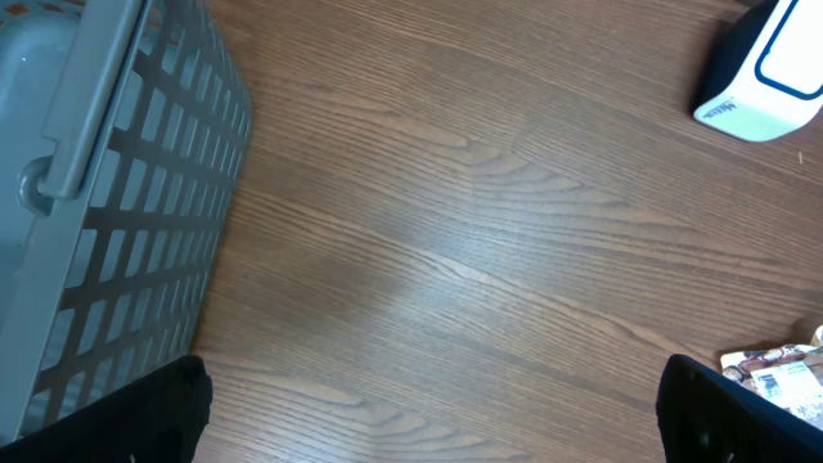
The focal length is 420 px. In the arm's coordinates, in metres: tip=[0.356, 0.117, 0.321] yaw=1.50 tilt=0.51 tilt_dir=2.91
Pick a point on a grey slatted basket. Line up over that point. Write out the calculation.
Grey slatted basket: pixel (156, 174)
Spot straight below the gripper: (383, 280)
Offset right in the picture ≈ -0.128 m
Offset up in the picture ≈ 0.070 m
Picture right, in the arm's axes = (cos(yaw), sin(yaw)) = (cos(1.50), sin(1.50)) = (0.071, 0.997)
Picture up, in the arm's axes = (-sin(yaw), cos(yaw)) = (-0.997, 0.071)
Move = offset right × picture right + offset up × picture up = -0.128 × (0.071, 0.997) + 0.070 × (-0.997, 0.071) = (-0.079, -0.123) m
New position = tip + move = (0.356, 0.117) + (-0.079, -0.123) = (0.277, -0.006) m
Length of the move = √((-0.079)² + (-0.123)²) = 0.146 m
Lined up before moving (within 0.02 m)? 0.146 ≥ 0.02, so no
